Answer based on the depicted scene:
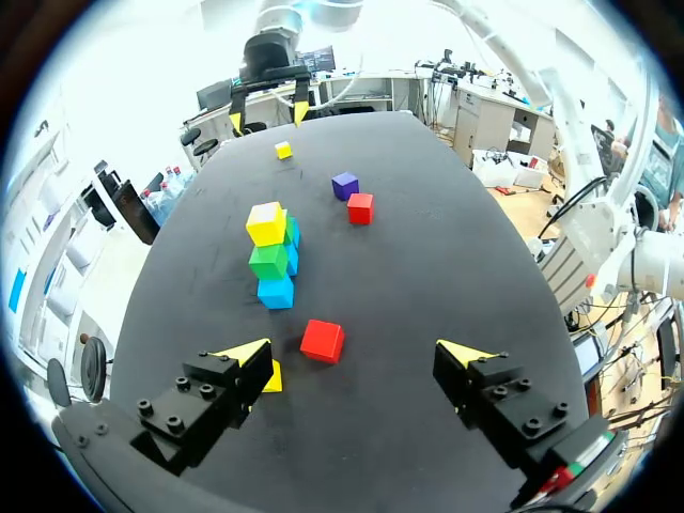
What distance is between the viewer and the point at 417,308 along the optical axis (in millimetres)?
227

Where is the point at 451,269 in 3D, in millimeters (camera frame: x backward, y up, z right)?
(-252, -10, 119)

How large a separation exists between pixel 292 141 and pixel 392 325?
0.55m

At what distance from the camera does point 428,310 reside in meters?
0.22

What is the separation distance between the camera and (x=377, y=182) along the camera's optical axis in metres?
0.37

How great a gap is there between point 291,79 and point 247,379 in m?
0.38

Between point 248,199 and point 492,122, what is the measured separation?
78.40 inches

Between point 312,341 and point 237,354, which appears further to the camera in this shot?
point 312,341

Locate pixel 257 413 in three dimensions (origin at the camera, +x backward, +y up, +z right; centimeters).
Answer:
(-16.8, -14.7, -9.3)

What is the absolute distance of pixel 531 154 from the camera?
1570mm

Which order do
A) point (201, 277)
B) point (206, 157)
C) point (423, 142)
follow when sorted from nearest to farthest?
point (201, 277) < point (423, 142) < point (206, 157)

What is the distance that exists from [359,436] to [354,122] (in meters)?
0.73

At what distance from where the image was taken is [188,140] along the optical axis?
1711mm

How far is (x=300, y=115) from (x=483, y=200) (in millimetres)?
325

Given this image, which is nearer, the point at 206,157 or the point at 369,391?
the point at 369,391

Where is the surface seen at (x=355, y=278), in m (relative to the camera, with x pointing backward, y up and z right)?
(-0.257, -0.019, 0.003)

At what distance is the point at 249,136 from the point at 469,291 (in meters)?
0.80

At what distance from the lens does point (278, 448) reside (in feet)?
0.48

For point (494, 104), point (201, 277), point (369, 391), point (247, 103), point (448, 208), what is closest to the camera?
point (369, 391)

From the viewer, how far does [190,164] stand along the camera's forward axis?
2091 mm

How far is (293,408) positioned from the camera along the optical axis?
172 mm

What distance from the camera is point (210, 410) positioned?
0.151 ft

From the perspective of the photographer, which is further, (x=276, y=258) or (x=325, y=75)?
(x=325, y=75)
